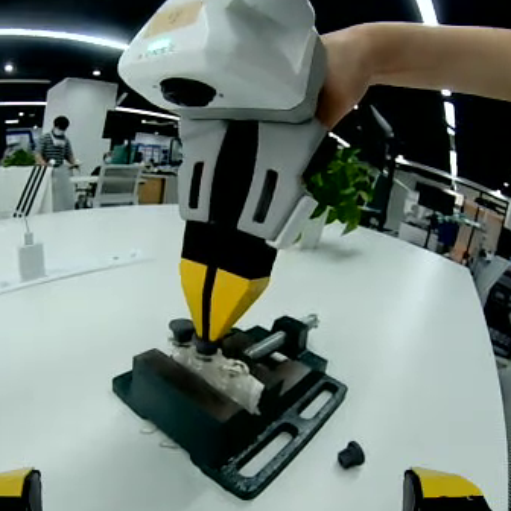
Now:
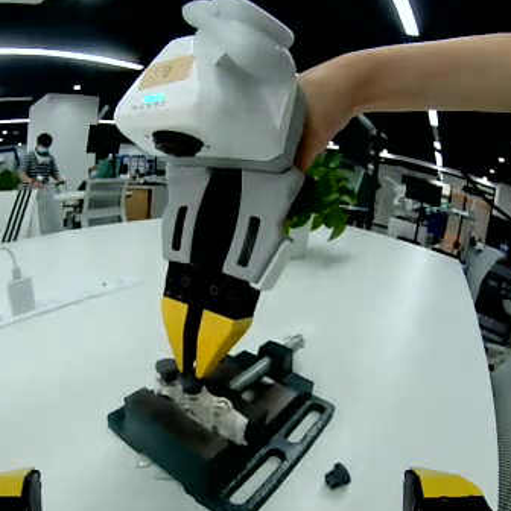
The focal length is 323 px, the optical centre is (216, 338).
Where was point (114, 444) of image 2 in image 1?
[119, 410]
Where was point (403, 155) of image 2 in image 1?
[418, 162]
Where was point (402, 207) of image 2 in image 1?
[414, 214]
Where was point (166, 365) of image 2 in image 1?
[180, 325]
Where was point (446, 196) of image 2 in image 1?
[459, 206]
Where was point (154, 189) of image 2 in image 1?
[168, 178]
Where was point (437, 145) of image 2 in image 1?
[453, 154]
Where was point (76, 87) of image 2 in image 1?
[96, 72]
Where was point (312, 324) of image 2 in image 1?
[325, 309]
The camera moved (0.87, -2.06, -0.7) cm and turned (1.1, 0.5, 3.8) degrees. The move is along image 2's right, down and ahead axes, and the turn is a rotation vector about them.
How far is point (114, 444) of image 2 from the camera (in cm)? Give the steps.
Same point in image 1: (119, 410)
Lens distortion: too large to triangulate
Depth ≈ 22.5 cm
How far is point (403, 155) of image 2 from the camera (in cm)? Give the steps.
Same point in image 1: (418, 162)
Lens distortion: too large to triangulate
Depth ≈ 476.5 cm
